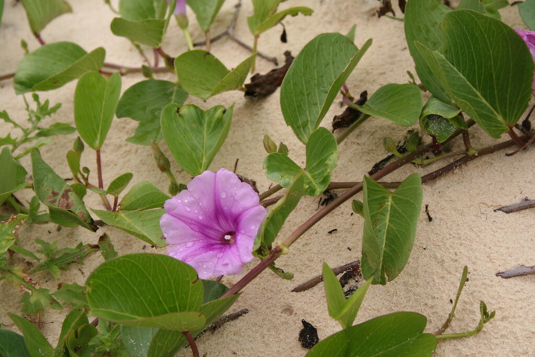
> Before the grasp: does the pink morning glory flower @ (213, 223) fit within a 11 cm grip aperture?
yes
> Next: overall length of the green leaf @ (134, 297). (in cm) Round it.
6 cm
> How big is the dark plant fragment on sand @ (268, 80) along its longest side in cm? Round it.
4 cm
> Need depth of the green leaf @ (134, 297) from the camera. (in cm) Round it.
37 cm
